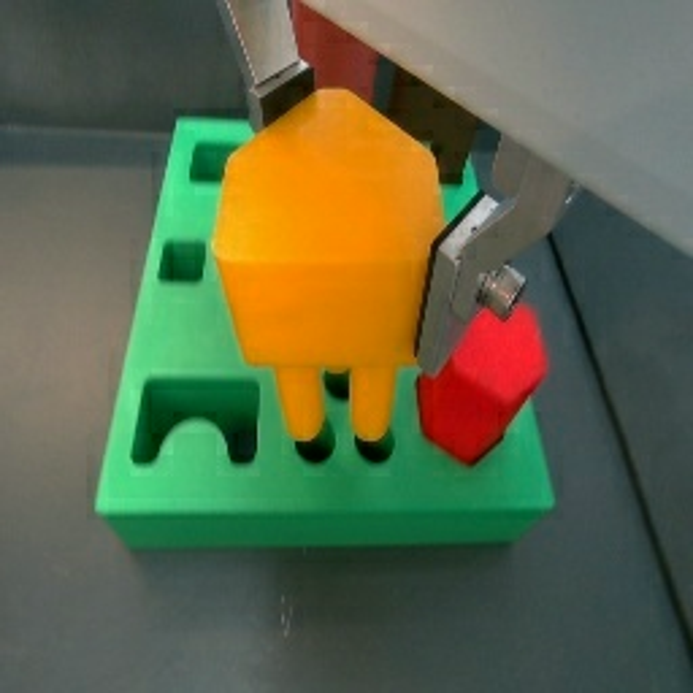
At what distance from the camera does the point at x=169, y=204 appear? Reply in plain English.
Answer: In this image, the depth of the point at x=169, y=204 is roughly 28.6 cm.
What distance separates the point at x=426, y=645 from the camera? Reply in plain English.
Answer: The camera sees the point at x=426, y=645 at a depth of 23.1 cm.
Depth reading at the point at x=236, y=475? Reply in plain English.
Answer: The distance between the camera and the point at x=236, y=475 comes out to 21.0 cm.
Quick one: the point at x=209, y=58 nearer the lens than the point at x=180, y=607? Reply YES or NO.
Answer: NO
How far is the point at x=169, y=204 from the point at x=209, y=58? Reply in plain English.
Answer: A string stretched from the point at x=169, y=204 to the point at x=209, y=58 would measure 13.6 cm.
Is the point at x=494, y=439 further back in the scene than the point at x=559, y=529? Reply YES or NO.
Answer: NO
